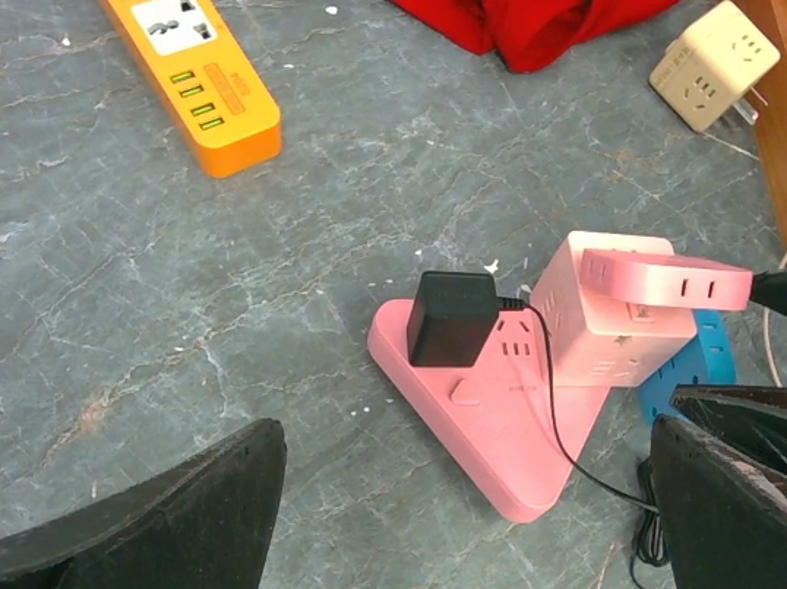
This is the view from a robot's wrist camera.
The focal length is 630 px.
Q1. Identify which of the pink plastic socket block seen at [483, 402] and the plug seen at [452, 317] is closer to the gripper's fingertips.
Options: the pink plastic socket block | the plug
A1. the plug

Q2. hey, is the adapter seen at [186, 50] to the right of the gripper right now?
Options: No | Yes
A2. No

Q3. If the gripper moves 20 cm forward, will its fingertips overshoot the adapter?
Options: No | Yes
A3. No

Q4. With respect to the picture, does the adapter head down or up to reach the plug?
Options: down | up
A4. down

